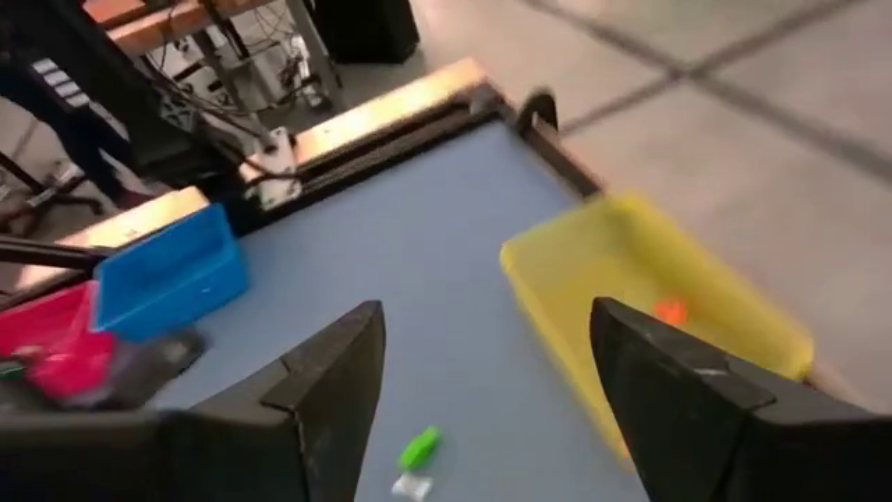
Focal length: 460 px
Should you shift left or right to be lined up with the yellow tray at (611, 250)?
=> right
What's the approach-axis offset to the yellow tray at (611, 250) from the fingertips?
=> 298 millimeters
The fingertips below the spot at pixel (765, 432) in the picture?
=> no
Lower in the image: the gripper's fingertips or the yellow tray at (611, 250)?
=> the gripper's fingertips
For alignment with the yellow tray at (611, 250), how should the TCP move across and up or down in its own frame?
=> 144 millimeters right, then 94 millimeters down
